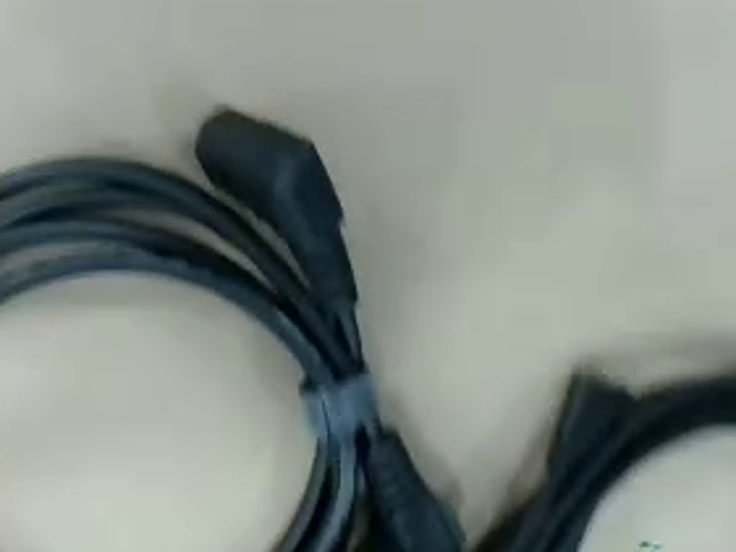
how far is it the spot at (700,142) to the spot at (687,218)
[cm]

About 2.4 centimeters.

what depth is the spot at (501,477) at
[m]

About 0.276 meters.

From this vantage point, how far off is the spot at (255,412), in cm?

About 26.4 centimeters.

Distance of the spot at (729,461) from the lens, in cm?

About 28.6 centimeters.

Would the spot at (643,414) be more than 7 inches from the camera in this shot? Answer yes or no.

Yes.

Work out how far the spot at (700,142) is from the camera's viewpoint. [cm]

About 27.5 centimeters.

